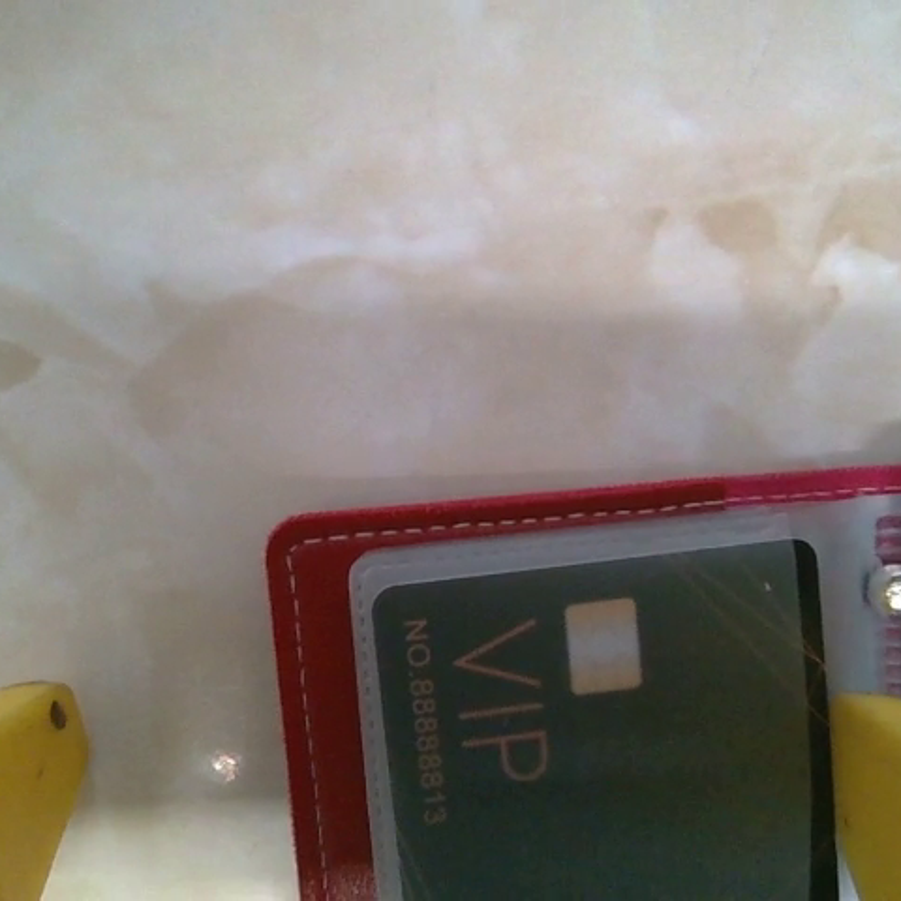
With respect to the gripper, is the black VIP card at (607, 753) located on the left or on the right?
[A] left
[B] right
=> [B] right
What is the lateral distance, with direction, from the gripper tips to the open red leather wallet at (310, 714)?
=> 0.018 meters to the left
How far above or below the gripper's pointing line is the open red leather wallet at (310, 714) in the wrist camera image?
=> 0.002 meters up
